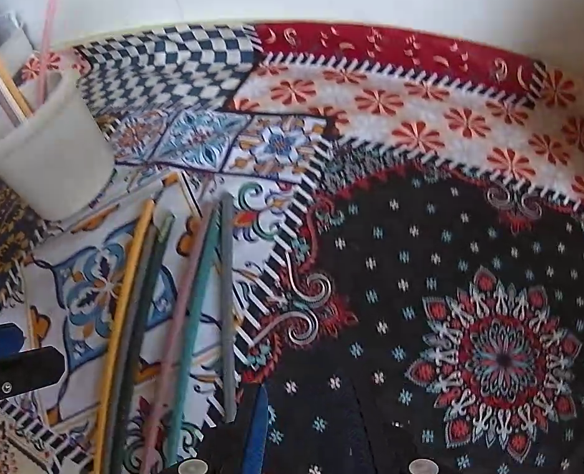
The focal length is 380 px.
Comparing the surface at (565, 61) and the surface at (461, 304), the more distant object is the surface at (565, 61).
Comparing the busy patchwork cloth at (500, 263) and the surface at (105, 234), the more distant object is the surface at (105, 234).
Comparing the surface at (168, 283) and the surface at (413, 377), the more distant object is the surface at (168, 283).
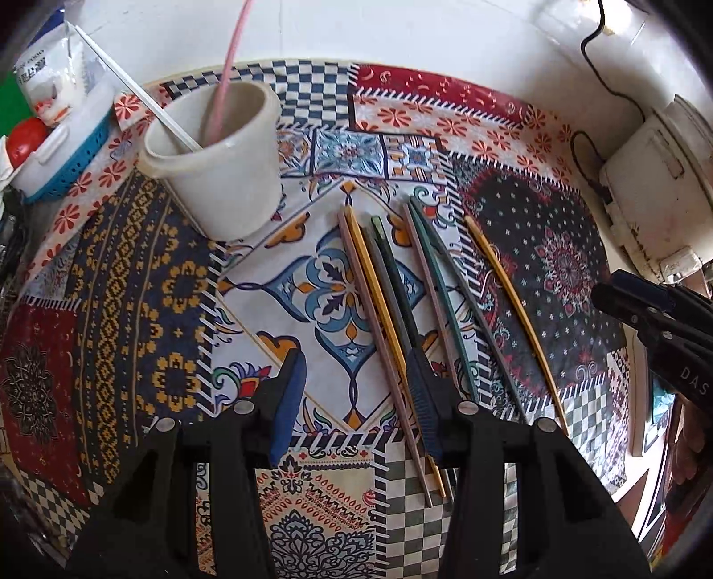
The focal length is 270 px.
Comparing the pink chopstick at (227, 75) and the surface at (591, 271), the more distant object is the surface at (591, 271).
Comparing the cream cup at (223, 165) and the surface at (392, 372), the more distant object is the surface at (392, 372).
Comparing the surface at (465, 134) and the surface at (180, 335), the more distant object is the surface at (465, 134).
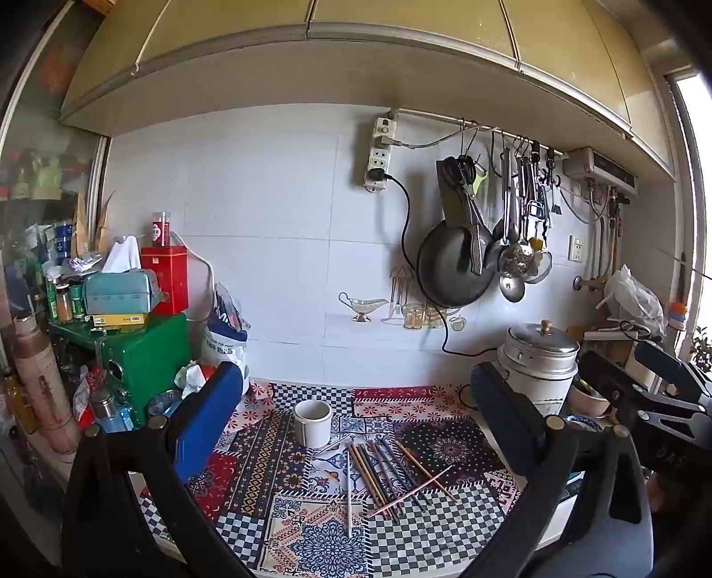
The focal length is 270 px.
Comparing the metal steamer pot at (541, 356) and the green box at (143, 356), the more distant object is the metal steamer pot.
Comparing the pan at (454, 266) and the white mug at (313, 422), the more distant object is the pan.
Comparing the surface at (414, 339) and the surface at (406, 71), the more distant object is the surface at (414, 339).
